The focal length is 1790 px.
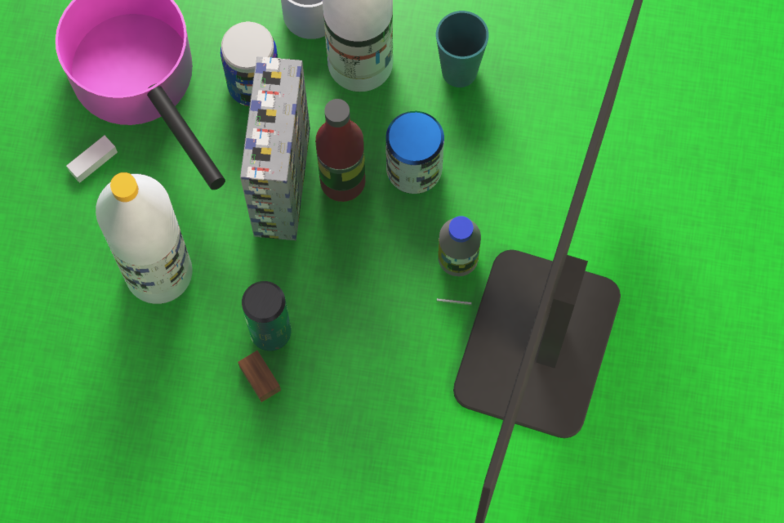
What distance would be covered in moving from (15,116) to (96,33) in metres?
0.16

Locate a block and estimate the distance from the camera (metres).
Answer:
[91, 158], 2.348 metres

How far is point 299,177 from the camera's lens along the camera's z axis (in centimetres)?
228.9

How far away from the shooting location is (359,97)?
94.36 inches

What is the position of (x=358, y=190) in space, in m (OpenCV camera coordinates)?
(-0.044, -0.092, 2.335)

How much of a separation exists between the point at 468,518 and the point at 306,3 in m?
0.73

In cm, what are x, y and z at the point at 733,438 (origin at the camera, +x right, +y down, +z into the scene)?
(42.9, 22.2, 224.6)

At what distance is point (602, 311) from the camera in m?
2.29

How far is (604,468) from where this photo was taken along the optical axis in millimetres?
2235

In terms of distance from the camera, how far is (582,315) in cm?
228.8

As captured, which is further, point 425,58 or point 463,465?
point 425,58

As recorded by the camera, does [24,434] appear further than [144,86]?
No

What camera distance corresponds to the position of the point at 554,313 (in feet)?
6.76

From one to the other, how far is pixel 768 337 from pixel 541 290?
0.30m

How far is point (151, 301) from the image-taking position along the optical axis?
2296 millimetres

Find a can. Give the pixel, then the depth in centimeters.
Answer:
(266,315), 216.0 centimeters

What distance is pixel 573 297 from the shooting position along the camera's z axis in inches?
79.25

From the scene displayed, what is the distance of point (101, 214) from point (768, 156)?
0.89 m
